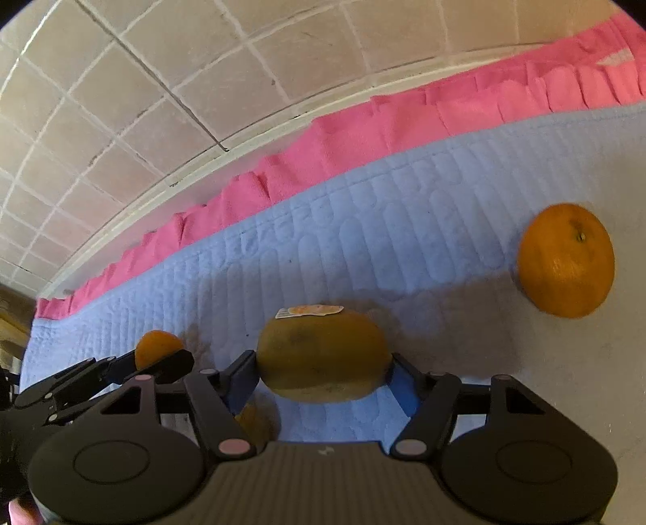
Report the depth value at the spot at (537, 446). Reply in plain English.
Looks like 47 mm.
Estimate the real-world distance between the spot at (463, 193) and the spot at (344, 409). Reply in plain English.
My estimate is 152 mm.
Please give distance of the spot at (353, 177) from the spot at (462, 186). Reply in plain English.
It's about 78 mm.
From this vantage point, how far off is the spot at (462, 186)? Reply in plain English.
It's roughly 177 mm from the lens.
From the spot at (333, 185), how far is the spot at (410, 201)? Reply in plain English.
About 60 mm apart.
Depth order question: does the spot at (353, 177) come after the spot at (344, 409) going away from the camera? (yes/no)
Yes.
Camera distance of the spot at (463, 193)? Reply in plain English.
Somewhere near 176 mm.
